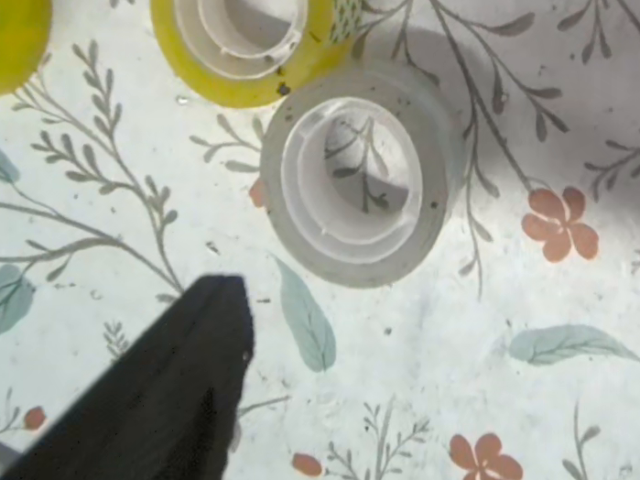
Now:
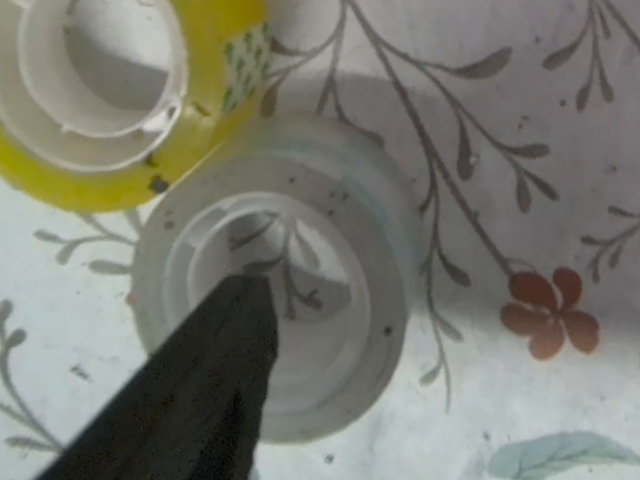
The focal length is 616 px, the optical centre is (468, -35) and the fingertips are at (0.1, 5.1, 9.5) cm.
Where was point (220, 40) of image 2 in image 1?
out of view
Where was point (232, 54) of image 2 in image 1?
[337, 1]
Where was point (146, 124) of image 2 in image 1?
[275, 51]
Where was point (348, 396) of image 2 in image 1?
[404, 253]
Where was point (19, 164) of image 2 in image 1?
[193, 70]
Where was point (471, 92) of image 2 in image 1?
[503, 45]
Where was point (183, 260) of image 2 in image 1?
[295, 146]
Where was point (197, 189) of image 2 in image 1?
[308, 94]
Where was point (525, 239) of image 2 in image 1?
[541, 162]
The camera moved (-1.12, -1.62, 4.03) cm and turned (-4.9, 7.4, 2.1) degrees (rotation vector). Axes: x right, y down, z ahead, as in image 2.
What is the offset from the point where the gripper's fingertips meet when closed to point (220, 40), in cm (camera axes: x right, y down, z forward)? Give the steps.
Match in image 1: out of view, so can't triangulate
Depth by eye ≈ 9.7 cm
Right of the camera = (x − centre x) × depth ÷ focal length = (220 − 468) × 9.7 ÷ 616 = -3.9 cm
Down from the camera = (y − centre y) × depth ÷ focal length = (40 − (-35)) × 9.7 ÷ 616 = 1.2 cm
From the fingertips = (right, down, depth) − fingertips = (-3.9, 1.2, 9.7) − (0.1, 5.1, 9.5) = (-4.0, -3.9, 0.2) cm
Between the fingers? no
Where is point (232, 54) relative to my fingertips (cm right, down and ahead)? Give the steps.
Match in image 1: (337, 1)
Lens distortion: small
Corrected for the turn = (337, 1) rotated by (4.9, -7.4, -2.1) degrees = (252, -45)
Shift in y = -45 − 54 = -99 px
Pixels from centre = -45 − (-35) = -10 px
Depth = (focal length × move down − pixels from centre × move ahead) ÷ shift = (616 × (-1.62) − (-10) × 4.03) ÷ (-99) = (-997.92 − (-40.3)) ÷ (-99) = -957.62 ÷ (-99) = 9.7 cm
Right of the camera = (x − centre x) × depth ÷ focal length = (232 − 468) × 9.7 ÷ 616 = -3.7 cm
Down from the camera = (y − centre y) × depth ÷ focal length = (54 − (-35)) × 9.7 ÷ 616 = 1.4 cm
From the fingertips = (right, down, depth) − fingertips = (-3.7, 1.4, 9.7) − (0.1, 5.1, 9.5) = (-3.8, -3.7, 0.2) cm
Between the fingers? no
